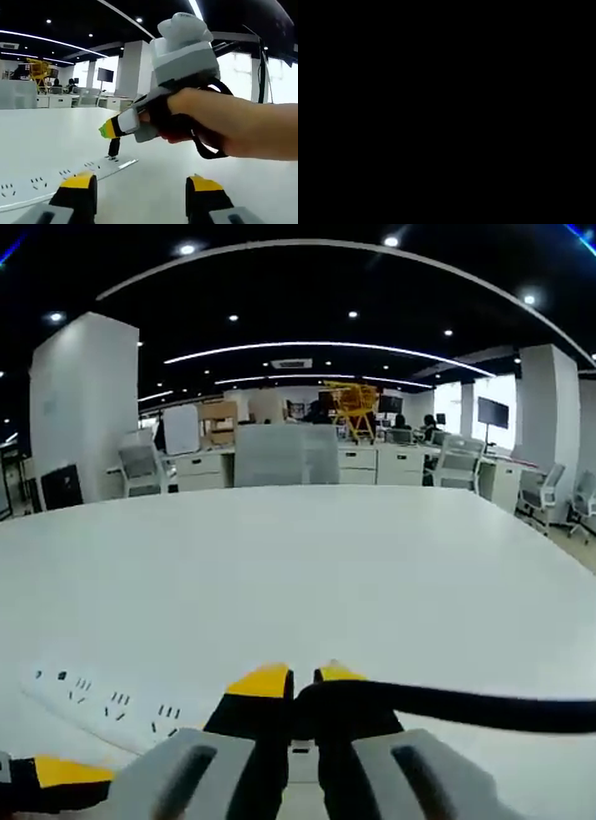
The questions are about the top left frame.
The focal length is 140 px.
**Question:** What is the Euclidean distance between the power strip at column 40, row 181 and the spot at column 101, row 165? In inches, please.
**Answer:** 3.8 inches.

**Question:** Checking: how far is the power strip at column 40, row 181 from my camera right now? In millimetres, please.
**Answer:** 116 millimetres.

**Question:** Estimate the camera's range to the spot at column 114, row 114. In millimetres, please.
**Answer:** 729 millimetres.

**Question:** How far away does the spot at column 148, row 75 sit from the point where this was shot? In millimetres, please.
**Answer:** 4294 millimetres.

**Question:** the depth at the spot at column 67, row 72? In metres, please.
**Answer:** 5.487 metres.

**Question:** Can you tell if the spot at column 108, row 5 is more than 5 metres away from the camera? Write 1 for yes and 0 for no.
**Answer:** 0

